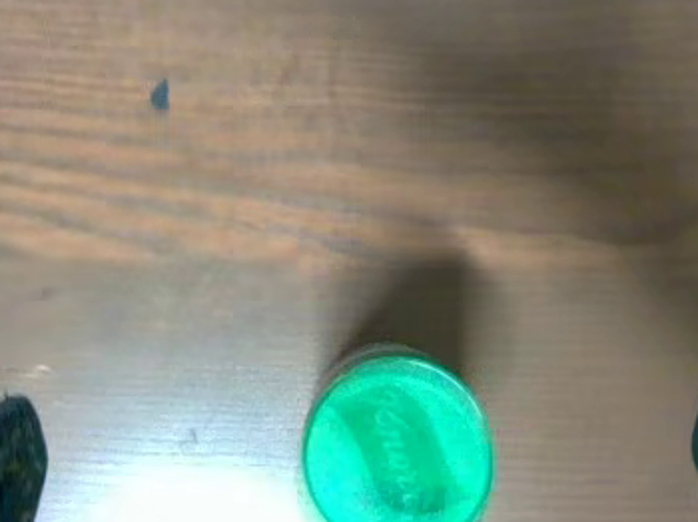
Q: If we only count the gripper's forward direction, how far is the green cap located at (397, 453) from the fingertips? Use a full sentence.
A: Counting only the direction the gripper points, the green cap located at (397, 453) is ahead of the jaw tips by 7.8 centimetres.
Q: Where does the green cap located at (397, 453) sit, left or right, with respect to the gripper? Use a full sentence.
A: Measured against the claw, the green cap located at (397, 453) lies right.
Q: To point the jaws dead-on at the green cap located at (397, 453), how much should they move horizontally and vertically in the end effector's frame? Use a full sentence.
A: The alignment correction needed for the green cap located at (397, 453) in the tool frame is 1.3 centimetres to the right and 7.9 centimetres down.
